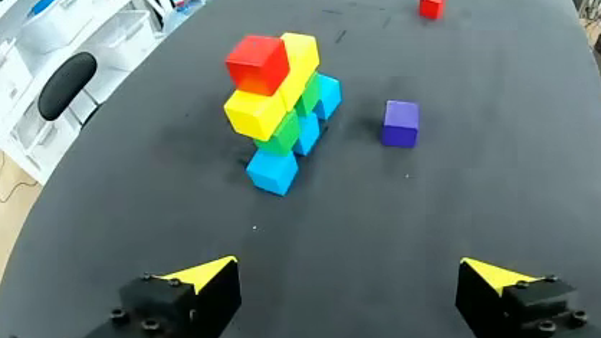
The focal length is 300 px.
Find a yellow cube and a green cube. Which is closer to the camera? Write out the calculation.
Yellow cube: pixel (255, 115), depth: about 19.6 cm
Green cube: pixel (281, 144), depth: about 23.0 cm
Depths: 19.6 < 23.0
Closer to the camera: yellow cube
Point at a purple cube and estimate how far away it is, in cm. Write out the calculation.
Pixel: (401, 115)
Endpoints: (398, 145), (403, 102)
Apparent span = sqrt((403 - 398)^2 + (145 - 102)^2) = 43 px
Real span: about 3.9 cm
Distance from the camera = focal length * real span / apparent span = 300 * 3.9 / 43 = 27.2 cm
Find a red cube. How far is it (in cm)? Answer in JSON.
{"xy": [258, 62], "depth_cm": 18.1}
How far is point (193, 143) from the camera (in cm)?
29.5
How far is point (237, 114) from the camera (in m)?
0.20
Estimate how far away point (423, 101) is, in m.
0.31
